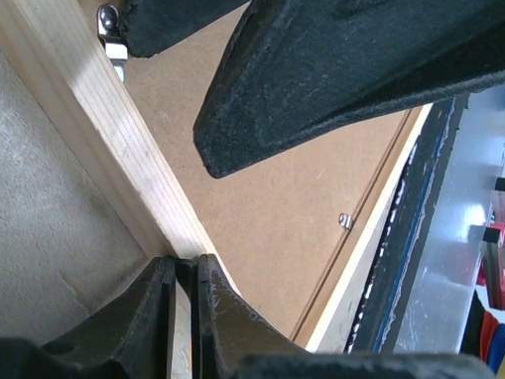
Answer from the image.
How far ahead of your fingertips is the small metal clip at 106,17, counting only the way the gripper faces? ~3.9 cm
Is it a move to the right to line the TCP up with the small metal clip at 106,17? No
